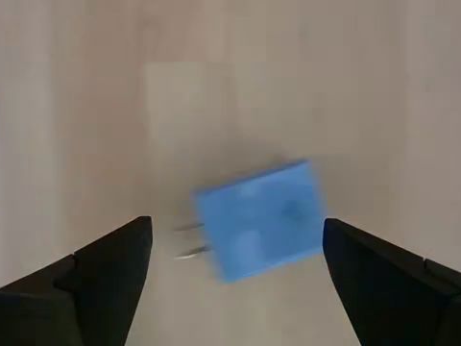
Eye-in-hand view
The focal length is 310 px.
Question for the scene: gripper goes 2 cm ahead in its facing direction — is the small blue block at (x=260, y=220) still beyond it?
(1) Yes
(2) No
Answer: 1
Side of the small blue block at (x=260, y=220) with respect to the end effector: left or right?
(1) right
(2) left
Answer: 1
